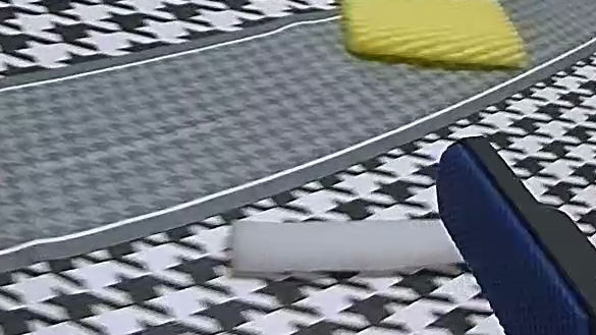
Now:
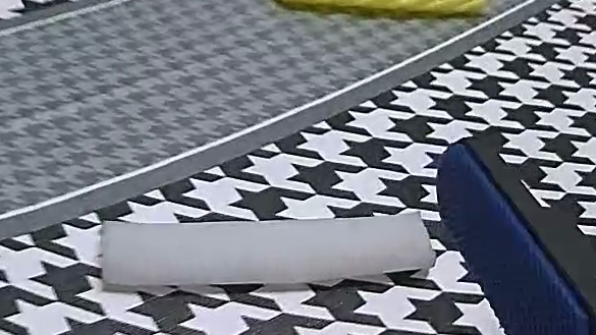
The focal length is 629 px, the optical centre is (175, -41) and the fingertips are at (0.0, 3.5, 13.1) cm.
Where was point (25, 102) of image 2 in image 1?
[144, 126]
